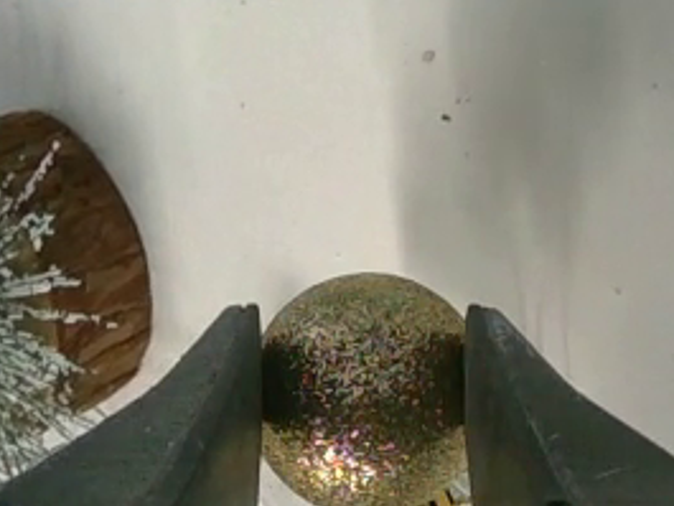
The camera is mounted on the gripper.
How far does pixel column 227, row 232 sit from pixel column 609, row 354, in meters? 0.106 meters
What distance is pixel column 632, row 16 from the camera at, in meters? 0.162 meters
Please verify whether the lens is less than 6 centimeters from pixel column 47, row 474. no
